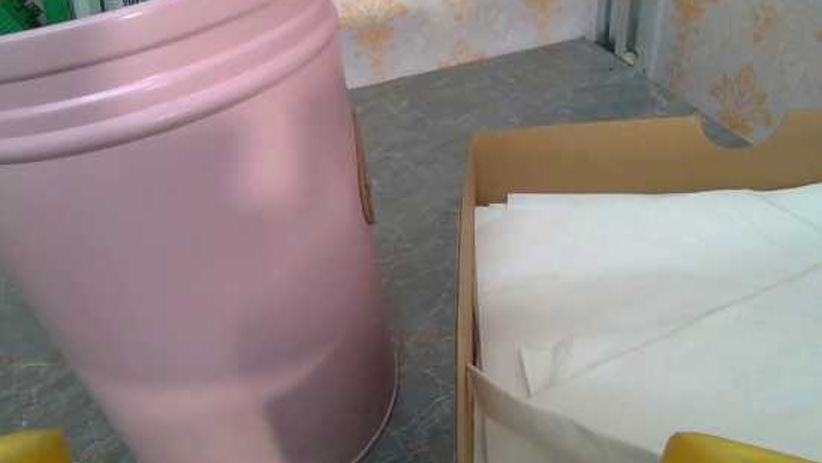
gripper to the pink tumbler at (165,232): go left or go right?
(A) right
(B) left
B

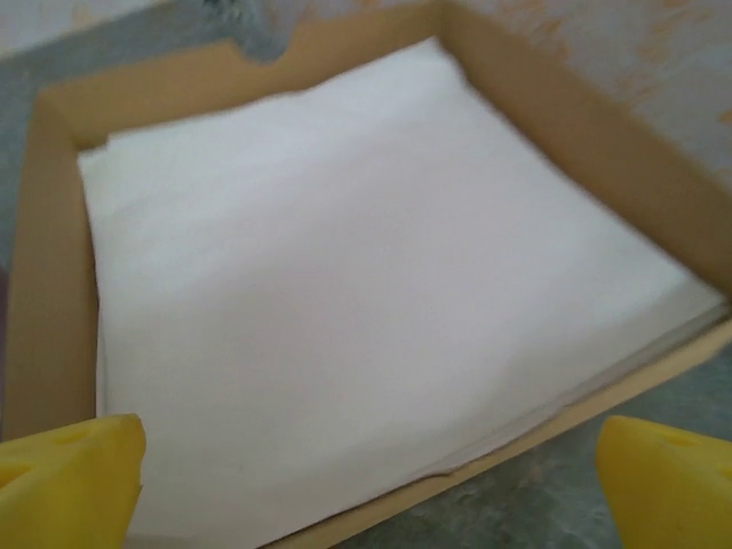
gripper to the cardboard tray at (52,263): go left or go right?
(A) right
(B) left
B

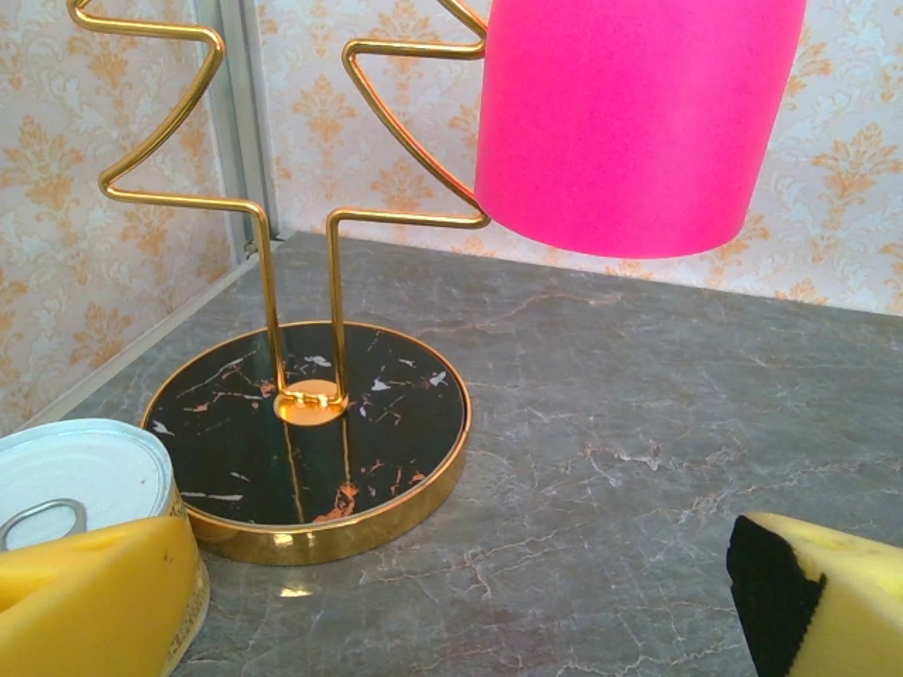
gripper to the gold stand at (305,432): go left or go right?
(A) left
(B) right
A

